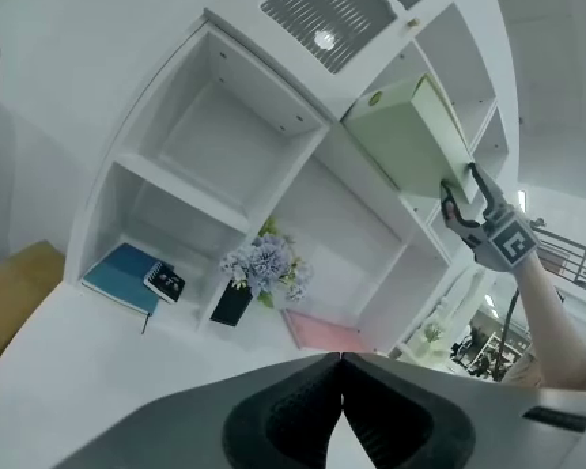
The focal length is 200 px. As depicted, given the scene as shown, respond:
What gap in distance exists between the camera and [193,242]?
566 millimetres

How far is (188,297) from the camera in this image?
0.478 m

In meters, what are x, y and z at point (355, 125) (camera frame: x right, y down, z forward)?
(0.105, -0.201, 0.341)

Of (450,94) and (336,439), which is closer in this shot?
(336,439)

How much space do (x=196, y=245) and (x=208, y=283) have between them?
13.7 centimetres

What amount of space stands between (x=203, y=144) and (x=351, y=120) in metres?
0.365

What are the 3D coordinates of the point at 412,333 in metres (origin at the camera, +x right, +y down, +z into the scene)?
(0.788, 0.676, 1.130)

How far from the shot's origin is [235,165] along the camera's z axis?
1.767ft

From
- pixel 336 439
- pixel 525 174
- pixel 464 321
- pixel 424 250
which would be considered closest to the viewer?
pixel 336 439

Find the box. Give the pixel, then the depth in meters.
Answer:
[405, 136], 0.275 meters

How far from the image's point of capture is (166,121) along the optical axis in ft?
1.292

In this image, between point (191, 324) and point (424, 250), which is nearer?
point (191, 324)

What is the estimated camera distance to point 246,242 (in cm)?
37.2

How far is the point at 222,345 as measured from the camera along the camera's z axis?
0.408 m

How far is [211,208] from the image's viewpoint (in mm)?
357

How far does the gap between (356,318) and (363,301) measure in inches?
3.78

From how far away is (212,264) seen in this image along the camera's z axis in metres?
0.552

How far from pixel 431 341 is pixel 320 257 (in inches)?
37.92
